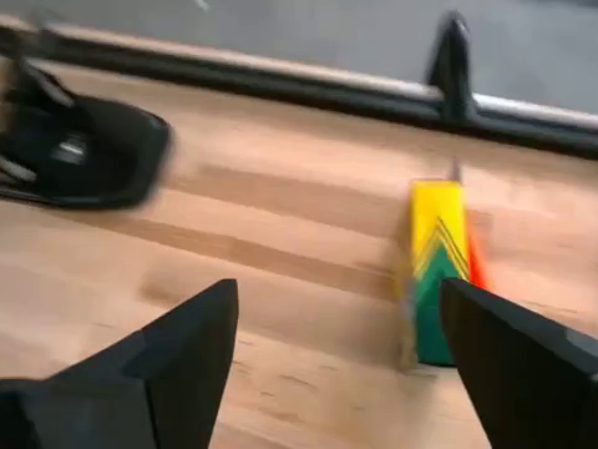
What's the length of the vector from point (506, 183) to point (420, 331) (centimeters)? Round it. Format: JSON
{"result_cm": 16}

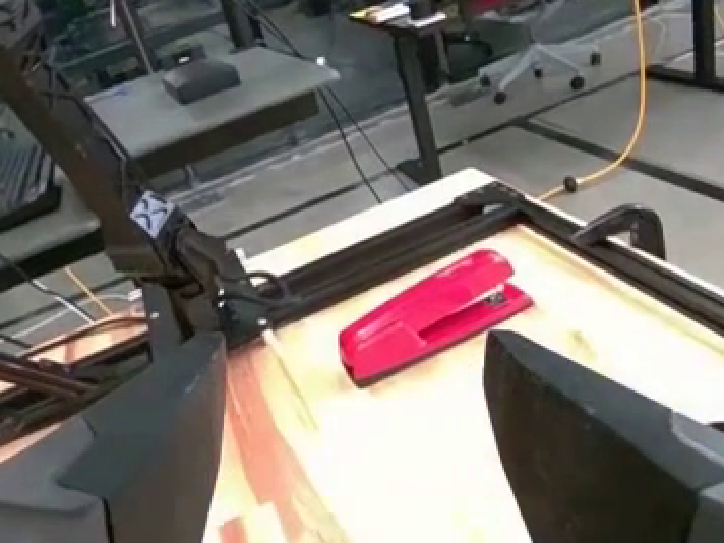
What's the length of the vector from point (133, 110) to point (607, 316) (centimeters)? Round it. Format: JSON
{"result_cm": 89}

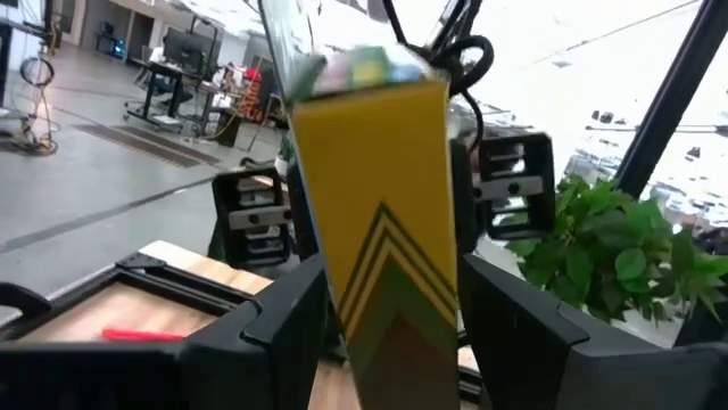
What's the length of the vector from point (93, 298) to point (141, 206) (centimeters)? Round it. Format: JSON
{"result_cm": 286}

